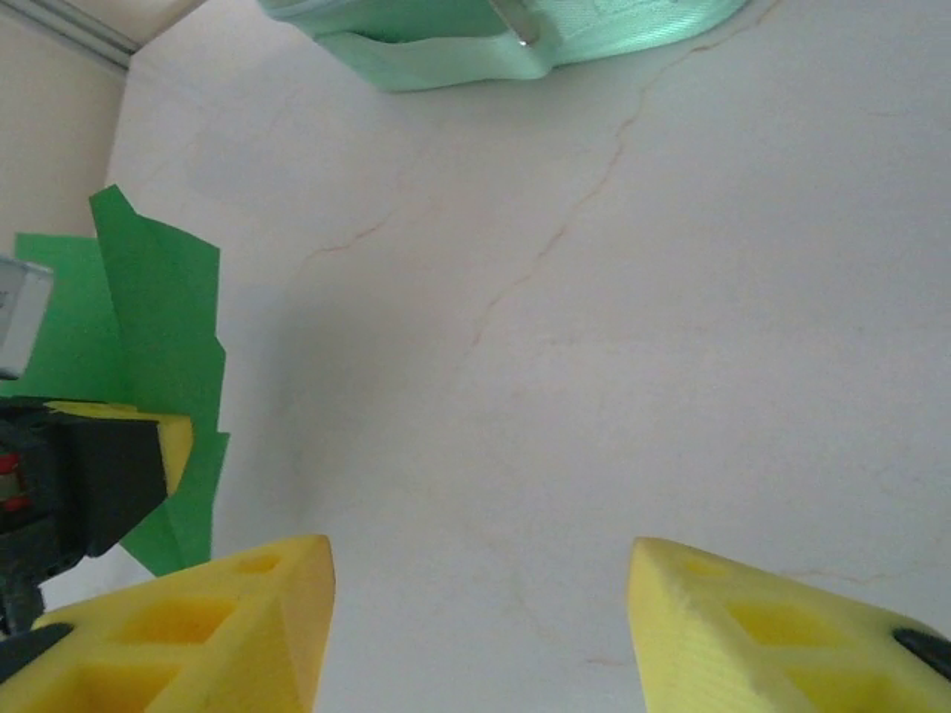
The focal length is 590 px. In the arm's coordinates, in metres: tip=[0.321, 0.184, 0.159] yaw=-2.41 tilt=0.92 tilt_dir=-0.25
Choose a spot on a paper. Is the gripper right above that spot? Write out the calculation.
Paper: pixel (127, 334)
Spot straight below the gripper: (720, 533)
Gap right in the picture: about -0.219 m
Gap up in the picture: about 0.082 m
Picture right, in the arm's axes = (cos(yaw), sin(yaw)) = (cos(-2.41), sin(-2.41)) = (-0.744, -0.668)
Picture up, in the arm's axes = (-sin(yaw), cos(yaw)) = (0.668, -0.744)
Move = gap right * picture right + gap up * picture up = -0.219 * (-0.744, -0.668) + 0.082 * (0.668, -0.744) = (0.218, 0.085) m
Target = tip + move = (0.321, 0.184) + (0.218, 0.085) = (0.539, 0.269) m
Length of the move = sqrt(0.218^2 + 0.085^2) = 0.234 m
Lined up (within 0.02 m)? 0.234 >= 0.02, so no
